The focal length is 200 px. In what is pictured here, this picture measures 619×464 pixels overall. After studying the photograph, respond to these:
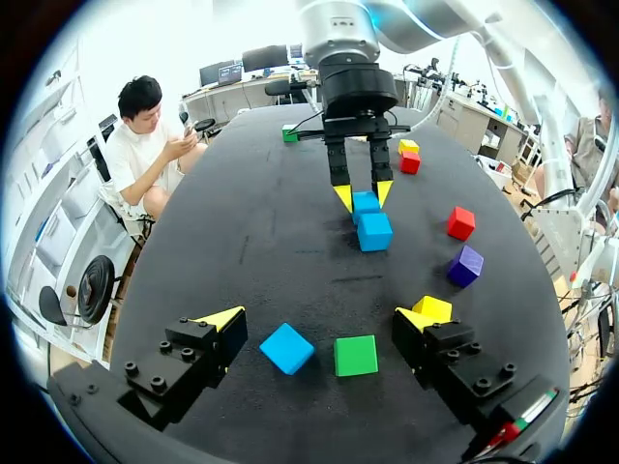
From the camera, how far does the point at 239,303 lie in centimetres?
18.7

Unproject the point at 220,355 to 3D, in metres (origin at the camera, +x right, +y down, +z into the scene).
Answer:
(-0.042, 0.050, 0.068)

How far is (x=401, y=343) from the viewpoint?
0.09m

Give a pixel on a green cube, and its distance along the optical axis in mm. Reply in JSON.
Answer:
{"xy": [356, 355], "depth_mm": 131}

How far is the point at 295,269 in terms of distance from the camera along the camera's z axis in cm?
21.2

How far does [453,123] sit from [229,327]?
2.19 m

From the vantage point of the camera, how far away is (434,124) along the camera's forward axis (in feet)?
1.72

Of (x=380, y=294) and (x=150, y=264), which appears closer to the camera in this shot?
(x=380, y=294)

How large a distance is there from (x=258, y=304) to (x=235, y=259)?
64 mm

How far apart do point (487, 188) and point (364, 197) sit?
0.31 m

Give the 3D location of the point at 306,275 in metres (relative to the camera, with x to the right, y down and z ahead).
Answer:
(-0.013, 0.041, 0.207)

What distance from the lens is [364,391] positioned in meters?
0.13

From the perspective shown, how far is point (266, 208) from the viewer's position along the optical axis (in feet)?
0.89

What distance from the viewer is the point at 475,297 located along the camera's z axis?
0.584 feet

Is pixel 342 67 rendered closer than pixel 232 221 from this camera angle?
Yes

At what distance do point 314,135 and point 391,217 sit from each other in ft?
0.47

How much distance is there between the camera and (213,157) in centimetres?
38.7

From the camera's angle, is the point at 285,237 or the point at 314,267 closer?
the point at 314,267
